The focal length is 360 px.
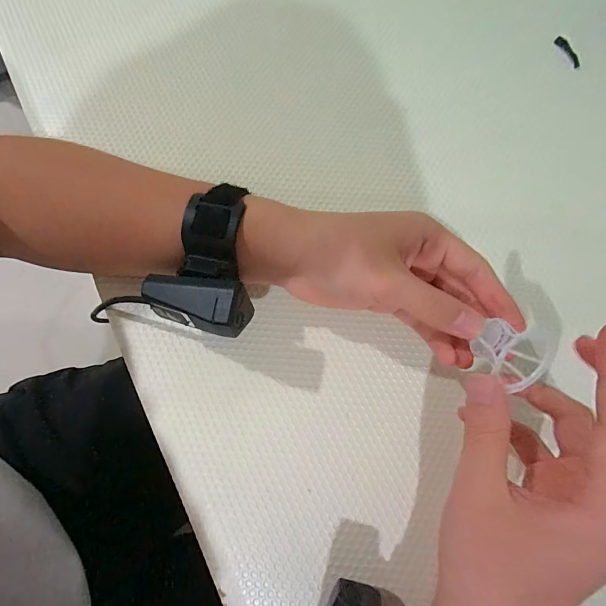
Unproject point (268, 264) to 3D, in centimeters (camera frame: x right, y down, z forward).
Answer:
(-2.3, -2.6, 23.8)

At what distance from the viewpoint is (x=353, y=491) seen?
0.849 feet

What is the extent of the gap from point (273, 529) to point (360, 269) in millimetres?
193

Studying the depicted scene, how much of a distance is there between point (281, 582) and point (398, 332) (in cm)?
19.5

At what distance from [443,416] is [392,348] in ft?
0.205

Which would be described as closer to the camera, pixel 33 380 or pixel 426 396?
pixel 426 396

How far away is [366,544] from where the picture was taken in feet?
0.818

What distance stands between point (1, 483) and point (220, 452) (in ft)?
0.484

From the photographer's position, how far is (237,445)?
0.876 feet

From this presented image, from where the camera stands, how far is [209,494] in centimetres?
25.7

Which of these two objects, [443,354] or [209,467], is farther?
[209,467]

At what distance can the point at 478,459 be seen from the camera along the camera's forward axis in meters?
0.182

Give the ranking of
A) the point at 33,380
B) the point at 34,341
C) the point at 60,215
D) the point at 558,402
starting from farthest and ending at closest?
the point at 34,341 > the point at 33,380 > the point at 60,215 > the point at 558,402

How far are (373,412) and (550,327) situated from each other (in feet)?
0.524

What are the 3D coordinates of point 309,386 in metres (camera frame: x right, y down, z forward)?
(0.005, 0.065, 0.278)

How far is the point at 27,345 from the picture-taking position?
3.390 feet

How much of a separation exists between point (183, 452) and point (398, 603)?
0.179 meters

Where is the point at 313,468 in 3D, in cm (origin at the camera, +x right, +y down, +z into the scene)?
(0.7, 12.2, 26.4)

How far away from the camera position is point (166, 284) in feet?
0.776

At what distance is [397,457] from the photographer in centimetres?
26.4

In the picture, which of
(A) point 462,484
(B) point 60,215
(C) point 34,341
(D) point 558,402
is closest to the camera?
(A) point 462,484

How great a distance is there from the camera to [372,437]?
26.9 cm

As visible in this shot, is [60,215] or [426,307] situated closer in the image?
[426,307]
